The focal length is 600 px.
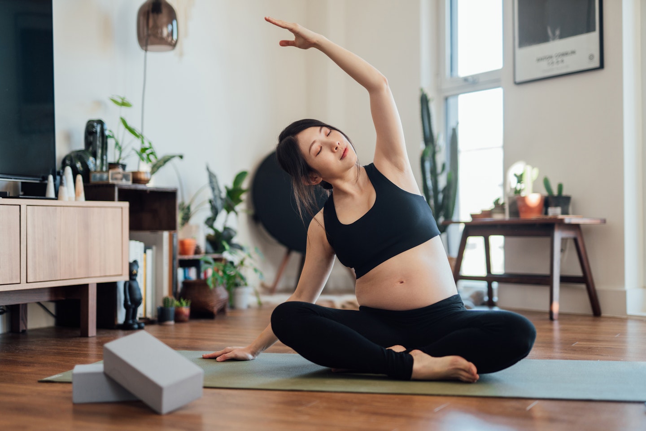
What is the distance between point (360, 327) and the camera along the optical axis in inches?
61.6

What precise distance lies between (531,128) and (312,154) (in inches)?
89.6

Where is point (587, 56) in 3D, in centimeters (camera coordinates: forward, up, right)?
(319, 84, 141)

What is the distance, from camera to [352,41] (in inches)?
183

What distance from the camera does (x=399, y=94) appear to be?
4344 millimetres

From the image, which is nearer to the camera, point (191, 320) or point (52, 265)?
point (52, 265)

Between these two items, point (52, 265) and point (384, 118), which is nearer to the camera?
point (384, 118)

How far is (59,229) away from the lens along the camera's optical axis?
2.43 metres

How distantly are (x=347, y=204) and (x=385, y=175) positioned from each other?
5.1 inches

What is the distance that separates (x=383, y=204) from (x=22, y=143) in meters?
1.72

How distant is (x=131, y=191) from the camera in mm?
3170

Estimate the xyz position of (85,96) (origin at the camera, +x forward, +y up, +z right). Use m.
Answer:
(3.08, 0.61, -1.22)

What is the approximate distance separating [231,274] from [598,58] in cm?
228

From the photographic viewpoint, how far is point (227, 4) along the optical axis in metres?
4.12

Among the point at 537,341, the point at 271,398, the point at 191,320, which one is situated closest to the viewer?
the point at 271,398

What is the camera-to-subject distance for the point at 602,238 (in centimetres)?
313

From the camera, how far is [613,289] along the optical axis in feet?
10.1

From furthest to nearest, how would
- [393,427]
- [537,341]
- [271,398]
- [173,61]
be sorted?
[173,61] → [537,341] → [271,398] → [393,427]

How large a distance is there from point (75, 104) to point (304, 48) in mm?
1918

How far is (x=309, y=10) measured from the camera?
188 inches

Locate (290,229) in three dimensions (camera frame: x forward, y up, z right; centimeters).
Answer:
(416, -10, -22)

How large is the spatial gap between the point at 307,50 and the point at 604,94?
94.4 inches
